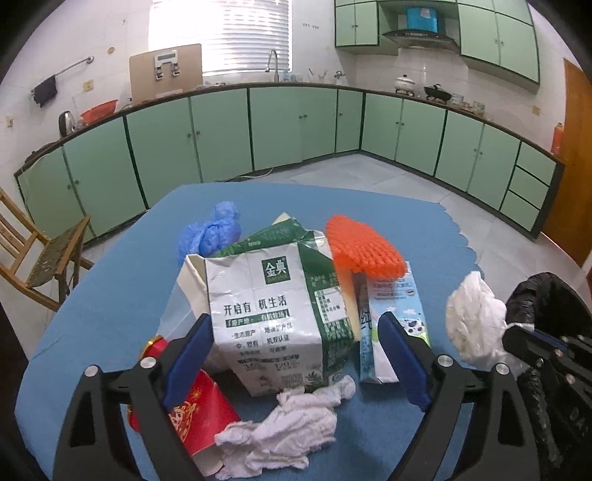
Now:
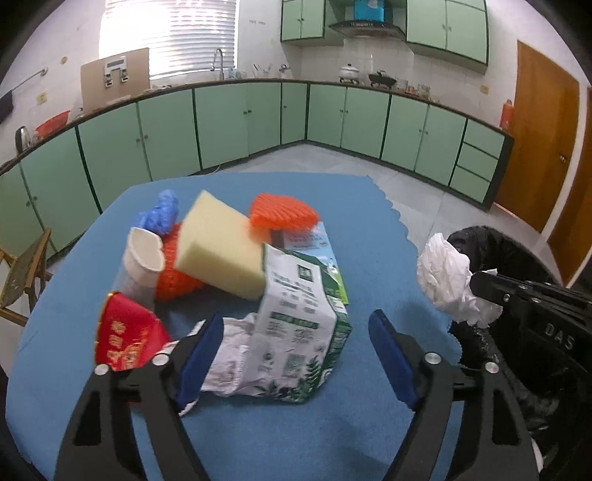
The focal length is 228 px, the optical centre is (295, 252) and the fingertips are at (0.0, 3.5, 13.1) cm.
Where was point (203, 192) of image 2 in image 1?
[278, 218]
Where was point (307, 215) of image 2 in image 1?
[396, 264]
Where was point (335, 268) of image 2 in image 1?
[423, 327]
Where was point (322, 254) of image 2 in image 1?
[410, 306]
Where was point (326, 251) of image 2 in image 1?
[413, 302]
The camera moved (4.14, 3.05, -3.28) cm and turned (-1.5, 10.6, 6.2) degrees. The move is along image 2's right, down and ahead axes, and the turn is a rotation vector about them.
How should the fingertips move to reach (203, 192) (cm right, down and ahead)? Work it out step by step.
Same point in image 1: (278, 218)
Lens distortion: too large to triangulate
Estimated depth: about 20.9 cm
Right of the camera: about -9.2 cm
Down from the camera: about -5.9 cm
Offset = (right, down, depth) - fingertips = (-9.2, -5.9, 20.9) - (0.0, 3.5, 13.1) = (-9.2, -9.4, 7.8) cm
Between the fingers? no
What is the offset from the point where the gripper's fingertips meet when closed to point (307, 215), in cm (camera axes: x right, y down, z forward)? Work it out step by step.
Same point in image 1: (396, 264)
Lens distortion: too large to triangulate
Estimated depth: about 21.9 cm
Right of the camera = (x - centre x) * depth / focal length = (307 - 295) * 21.9 / 228 = 1.2 cm
Down from the camera = (y - centre y) * depth / focal length = (215 - 252) * 21.9 / 228 = -3.6 cm
Offset = (right, down, depth) - fingertips = (1.2, -3.6, 21.9) - (0.0, 3.5, 13.1) = (1.2, -7.1, 8.8) cm
Between the fingers? no
